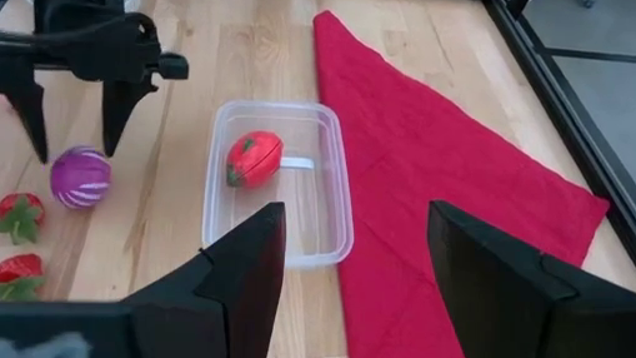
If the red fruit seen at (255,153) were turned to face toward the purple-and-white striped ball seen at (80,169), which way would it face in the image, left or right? left
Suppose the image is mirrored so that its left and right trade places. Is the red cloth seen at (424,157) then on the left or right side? left
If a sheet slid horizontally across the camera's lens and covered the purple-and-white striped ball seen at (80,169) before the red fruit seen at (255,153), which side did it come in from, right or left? left
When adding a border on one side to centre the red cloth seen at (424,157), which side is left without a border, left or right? left
